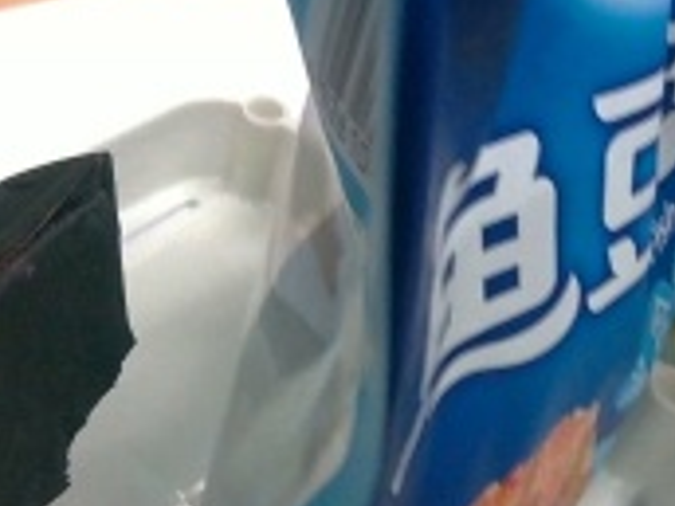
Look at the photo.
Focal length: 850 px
Question: If you stretched a string from point (382,456) straight to point (76,72), how long would it be?
Answer: Around 29.2 cm.

Question: Point (76,72) — depth?
Answer: 35.7 cm from the camera.

Question: Give me the depth of point (135,437).
Answer: I'd estimate 24.2 cm.

Question: Give me the depth of point (559,276).
Answer: The camera is 12.1 cm from point (559,276).

Question: Guess how far point (84,135) is from the lens.
Answer: It's roughly 33.0 cm from the lens.

Question: What depth does the camera see point (190,394) at?
Answer: Around 25.4 cm.

Question: Can you see whether point (653,413) or point (382,456) is farther from the camera?
Answer: Point (653,413) is further.

